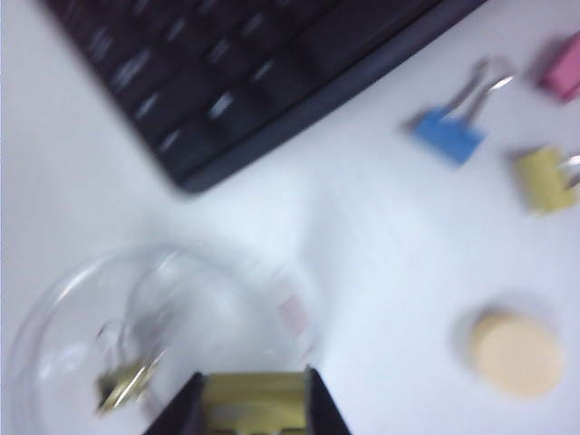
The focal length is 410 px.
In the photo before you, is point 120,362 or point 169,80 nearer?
point 169,80

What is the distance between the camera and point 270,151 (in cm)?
18.8

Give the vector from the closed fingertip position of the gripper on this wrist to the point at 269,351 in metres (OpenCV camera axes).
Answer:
(-0.004, 0.024, 0.098)

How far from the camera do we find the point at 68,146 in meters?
0.218

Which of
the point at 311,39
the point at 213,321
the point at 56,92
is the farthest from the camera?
the point at 56,92

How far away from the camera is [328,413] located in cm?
8.0

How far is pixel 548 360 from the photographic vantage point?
0.541 ft

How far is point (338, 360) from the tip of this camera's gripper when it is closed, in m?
0.101

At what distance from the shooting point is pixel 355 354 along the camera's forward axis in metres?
0.187

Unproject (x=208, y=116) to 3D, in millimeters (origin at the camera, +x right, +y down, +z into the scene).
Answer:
(-39, -45, 180)

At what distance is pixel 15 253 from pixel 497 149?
24.4 centimetres

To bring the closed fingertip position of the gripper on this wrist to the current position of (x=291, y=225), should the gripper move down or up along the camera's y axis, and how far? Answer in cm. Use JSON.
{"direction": "up", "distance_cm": 3.5}

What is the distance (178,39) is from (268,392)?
15.2cm

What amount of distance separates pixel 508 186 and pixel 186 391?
15.5cm

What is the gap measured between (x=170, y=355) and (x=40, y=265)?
0.085m

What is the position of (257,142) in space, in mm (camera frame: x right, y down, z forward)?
(-18, -34, 183)

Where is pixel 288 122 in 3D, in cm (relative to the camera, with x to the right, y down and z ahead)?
(-0.4, -4.2, 18.1)

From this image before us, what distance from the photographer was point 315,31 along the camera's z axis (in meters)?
0.174

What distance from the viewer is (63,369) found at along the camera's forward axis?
210mm

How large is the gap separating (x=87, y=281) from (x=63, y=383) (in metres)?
0.053

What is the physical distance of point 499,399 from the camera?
0.176m

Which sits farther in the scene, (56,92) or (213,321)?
(56,92)

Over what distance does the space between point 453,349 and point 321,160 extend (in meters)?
0.102

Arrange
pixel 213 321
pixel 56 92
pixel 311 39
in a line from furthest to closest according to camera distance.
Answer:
1. pixel 56 92
2. pixel 213 321
3. pixel 311 39

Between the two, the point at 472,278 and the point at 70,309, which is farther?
the point at 70,309

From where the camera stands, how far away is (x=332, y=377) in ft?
0.617

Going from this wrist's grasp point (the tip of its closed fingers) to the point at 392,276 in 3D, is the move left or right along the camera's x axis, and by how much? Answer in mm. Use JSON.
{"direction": "right", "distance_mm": 52}
